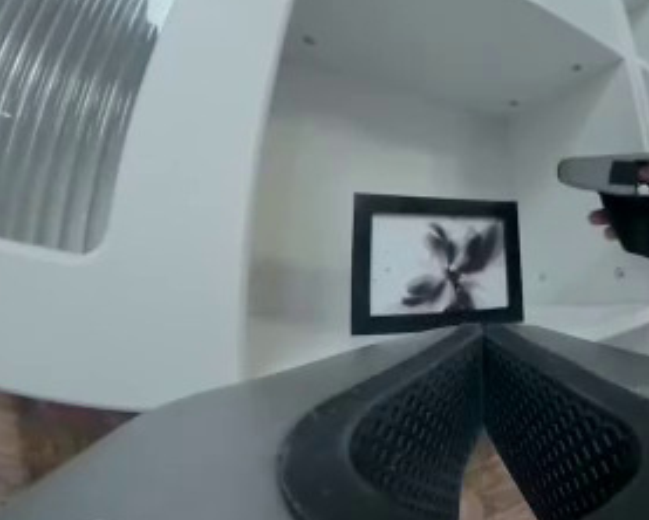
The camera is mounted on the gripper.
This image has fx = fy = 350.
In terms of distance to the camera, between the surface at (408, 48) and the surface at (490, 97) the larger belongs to the surface at (490, 97).
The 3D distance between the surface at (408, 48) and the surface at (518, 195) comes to 11.4 inches.
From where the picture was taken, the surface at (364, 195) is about 11.5 inches away.
